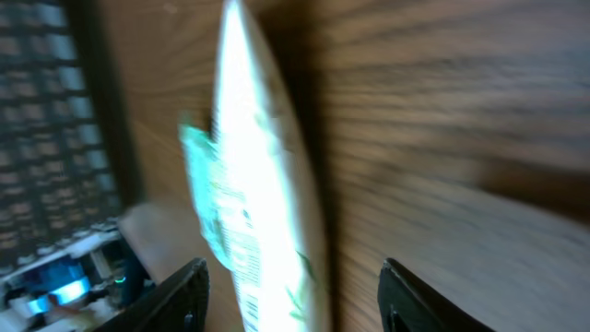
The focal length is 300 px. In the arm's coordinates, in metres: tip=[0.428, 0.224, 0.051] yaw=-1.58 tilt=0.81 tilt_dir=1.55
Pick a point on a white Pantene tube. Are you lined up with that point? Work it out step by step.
White Pantene tube: at (253, 185)
Where the gripper would land if it went straight down: (390, 207)
Gap right in the image ≈ -0.051 m
Gap up in the image ≈ 0.004 m
Image right, in the arm's axes = (cos(yaw), sin(yaw)) = (cos(-1.58), sin(-1.58)) = (-0.009, -1.000)
Image up, in the arm's axes = (-sin(yaw), cos(yaw)) = (1.000, -0.009)
Move = gap right × image right + gap up × image up = -0.051 × (-0.009, -1.000) + 0.004 × (1.000, -0.009) = (0.004, 0.051) m
Goal = tip + move = (0.428, 0.224) + (0.004, 0.051) = (0.432, 0.275) m
Length of the move = √(0.004² + 0.051²) = 0.051 m
Lined up (within 0.02 m)? 0.051 ≥ 0.02, so no
